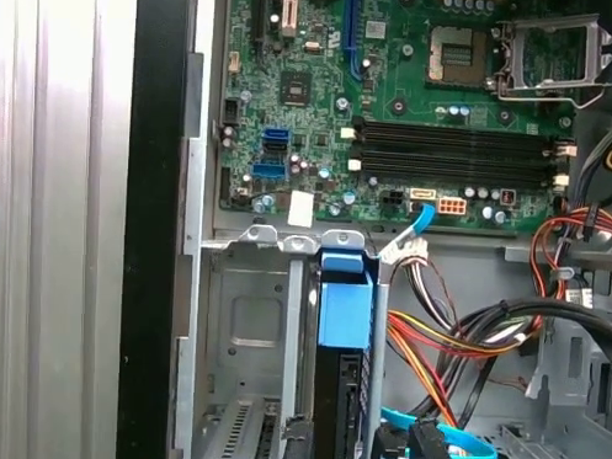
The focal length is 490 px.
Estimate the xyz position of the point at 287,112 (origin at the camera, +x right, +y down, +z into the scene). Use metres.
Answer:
(-0.012, -0.079, 0.339)

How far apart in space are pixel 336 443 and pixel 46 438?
262mm

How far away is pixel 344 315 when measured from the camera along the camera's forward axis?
0.198 m

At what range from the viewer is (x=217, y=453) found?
0.253 metres

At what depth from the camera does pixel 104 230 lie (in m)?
0.356

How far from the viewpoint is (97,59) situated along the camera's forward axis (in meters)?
0.357

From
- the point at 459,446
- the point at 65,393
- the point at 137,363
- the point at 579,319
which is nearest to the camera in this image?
the point at 137,363

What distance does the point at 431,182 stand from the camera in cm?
33.6

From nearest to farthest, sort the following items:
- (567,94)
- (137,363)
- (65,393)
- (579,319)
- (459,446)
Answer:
(137,363)
(459,446)
(579,319)
(567,94)
(65,393)

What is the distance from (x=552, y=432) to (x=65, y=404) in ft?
1.154

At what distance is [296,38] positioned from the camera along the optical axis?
1.114ft

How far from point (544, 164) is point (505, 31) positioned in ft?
0.311

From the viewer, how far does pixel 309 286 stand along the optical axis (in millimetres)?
208

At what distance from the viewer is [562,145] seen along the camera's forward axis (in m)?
0.324

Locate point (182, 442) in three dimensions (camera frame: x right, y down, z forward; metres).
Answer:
(-0.048, 0.083, 0.186)

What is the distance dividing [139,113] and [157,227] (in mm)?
42

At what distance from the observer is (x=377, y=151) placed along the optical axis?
332 mm

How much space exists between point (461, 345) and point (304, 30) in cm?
23.1

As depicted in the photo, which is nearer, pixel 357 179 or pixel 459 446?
pixel 459 446

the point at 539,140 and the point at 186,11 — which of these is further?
the point at 539,140

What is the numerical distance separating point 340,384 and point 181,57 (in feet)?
0.466

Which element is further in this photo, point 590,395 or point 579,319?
point 590,395

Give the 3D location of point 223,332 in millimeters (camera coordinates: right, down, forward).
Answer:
(-60, 75, 351)
